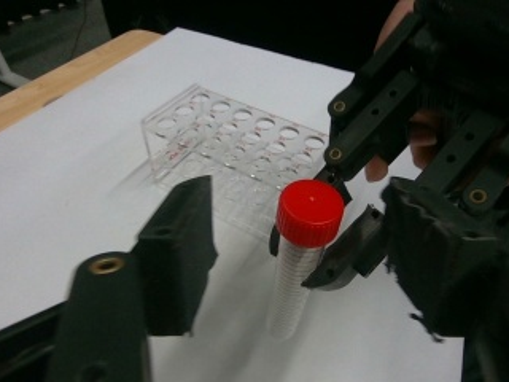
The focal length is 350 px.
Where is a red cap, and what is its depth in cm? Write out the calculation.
Pixel: (310, 210)
Opposite edges: (310, 180), (310, 247)
Size in pixels = 247 - 180 = 67 px
Physical size ≈ 2.2 cm
Depth = focal length × physical size / size in pixels = 350 × 2.2 / 67 = 11.5 cm
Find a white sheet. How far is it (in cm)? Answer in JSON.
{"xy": [45, 198], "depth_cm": 32.5}
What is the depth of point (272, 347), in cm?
24.3
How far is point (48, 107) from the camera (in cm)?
42.6
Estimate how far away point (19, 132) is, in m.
0.390
